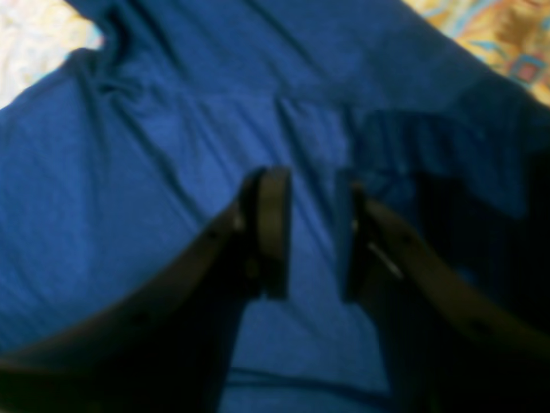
[request] When you look at this photo, can you tell me which of the two, the surface at (x=12, y=287) or the surface at (x=136, y=169), is positioned farther away from the camera that took it?
[reply] the surface at (x=12, y=287)
[request] What's the distance from my viewpoint to the surface at (x=43, y=229)? Roughly is fine.
[reply] around 13 in
[request] is the camera less than 5 in away from the surface at (x=118, y=278)
Answer yes or no.
[reply] no
